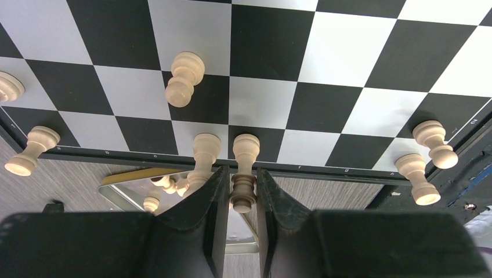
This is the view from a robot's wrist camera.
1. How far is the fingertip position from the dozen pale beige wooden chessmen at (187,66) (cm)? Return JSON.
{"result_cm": 6.6}
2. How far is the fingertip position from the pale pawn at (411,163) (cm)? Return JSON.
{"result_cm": 11.6}
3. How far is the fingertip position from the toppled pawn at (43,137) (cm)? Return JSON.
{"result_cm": 13.2}
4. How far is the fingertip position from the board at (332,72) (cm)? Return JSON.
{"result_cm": 7.4}
